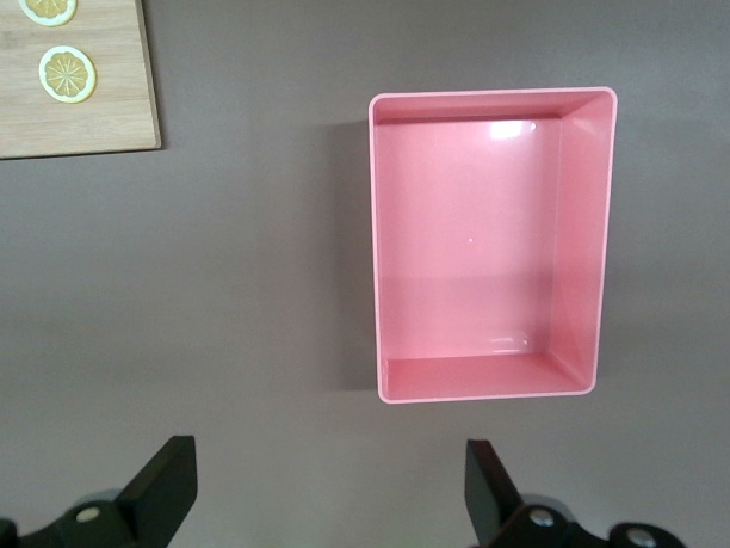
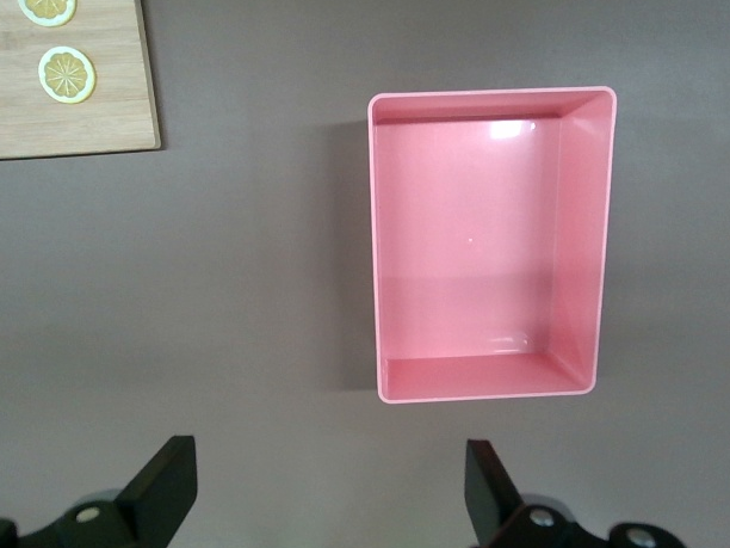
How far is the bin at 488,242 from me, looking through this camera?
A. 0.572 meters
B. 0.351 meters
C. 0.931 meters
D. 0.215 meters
A
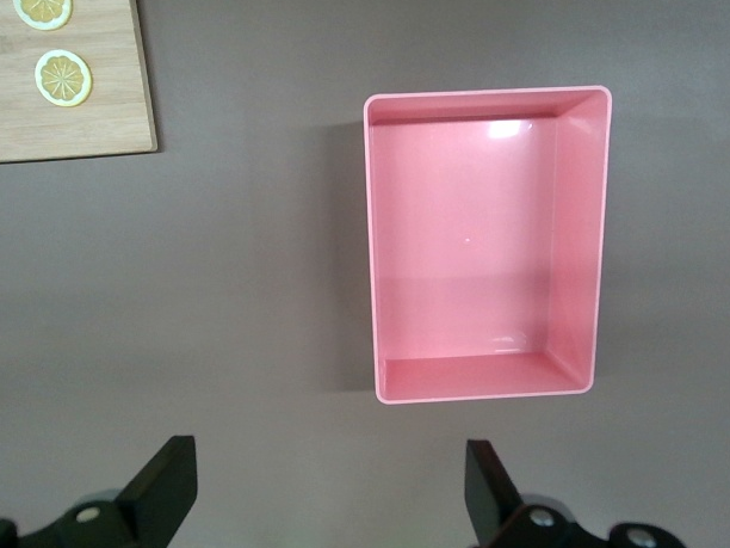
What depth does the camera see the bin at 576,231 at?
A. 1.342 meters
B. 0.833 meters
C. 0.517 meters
C
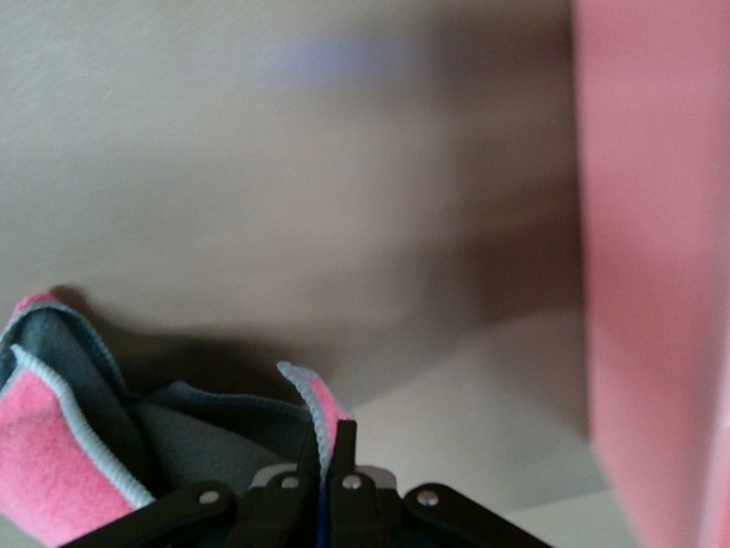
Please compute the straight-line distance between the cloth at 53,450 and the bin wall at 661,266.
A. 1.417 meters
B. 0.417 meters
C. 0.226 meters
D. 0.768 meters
C
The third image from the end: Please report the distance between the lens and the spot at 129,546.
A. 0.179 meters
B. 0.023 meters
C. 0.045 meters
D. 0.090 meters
D
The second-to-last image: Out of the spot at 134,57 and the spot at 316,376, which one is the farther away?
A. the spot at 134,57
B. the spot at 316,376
B
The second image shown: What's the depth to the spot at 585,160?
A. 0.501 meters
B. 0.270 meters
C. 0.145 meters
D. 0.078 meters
A
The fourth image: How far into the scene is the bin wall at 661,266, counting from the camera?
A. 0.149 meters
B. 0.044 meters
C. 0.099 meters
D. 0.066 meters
A
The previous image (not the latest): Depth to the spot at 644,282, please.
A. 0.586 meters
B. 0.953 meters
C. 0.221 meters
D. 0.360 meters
A
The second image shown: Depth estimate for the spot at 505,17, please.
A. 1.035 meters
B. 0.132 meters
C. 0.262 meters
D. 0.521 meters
D
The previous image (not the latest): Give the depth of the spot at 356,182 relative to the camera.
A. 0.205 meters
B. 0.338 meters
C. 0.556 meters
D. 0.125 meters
C
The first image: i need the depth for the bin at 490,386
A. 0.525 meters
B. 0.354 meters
A
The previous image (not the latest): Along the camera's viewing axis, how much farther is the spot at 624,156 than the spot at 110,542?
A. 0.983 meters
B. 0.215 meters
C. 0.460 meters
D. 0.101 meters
C
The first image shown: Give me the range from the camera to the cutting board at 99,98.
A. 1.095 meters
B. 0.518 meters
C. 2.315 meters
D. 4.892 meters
B
